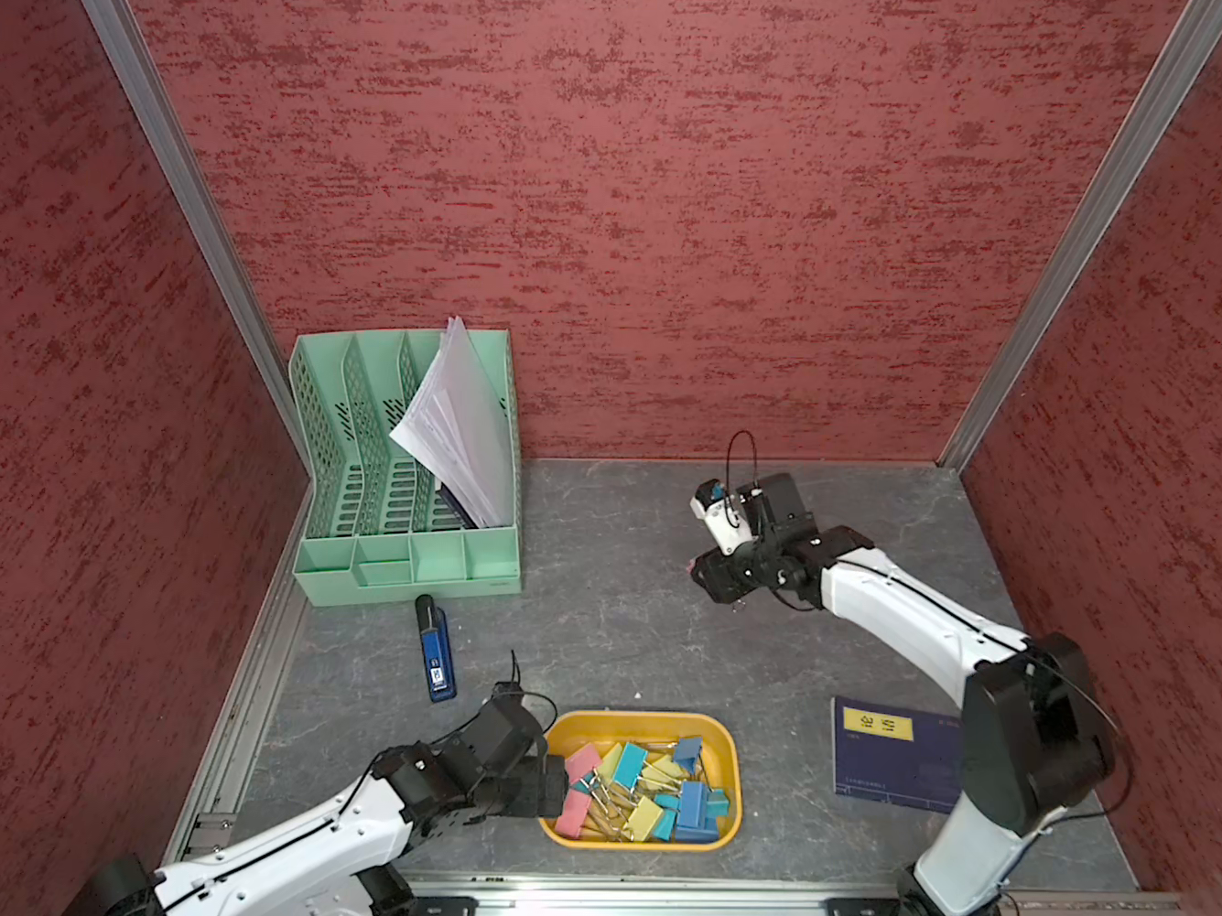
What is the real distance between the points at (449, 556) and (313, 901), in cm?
53.1
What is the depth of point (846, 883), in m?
0.80
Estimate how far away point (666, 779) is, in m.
0.85
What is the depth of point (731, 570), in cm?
81.7
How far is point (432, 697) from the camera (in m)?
0.94
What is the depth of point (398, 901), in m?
0.66
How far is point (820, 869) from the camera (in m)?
0.80
